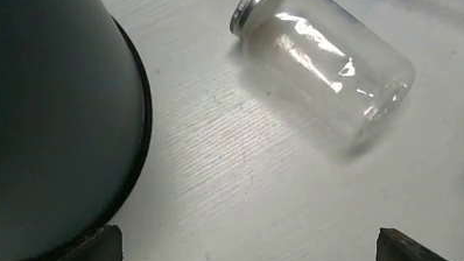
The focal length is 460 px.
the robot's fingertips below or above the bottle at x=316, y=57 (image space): below
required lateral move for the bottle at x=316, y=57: right
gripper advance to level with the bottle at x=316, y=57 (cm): 20.0
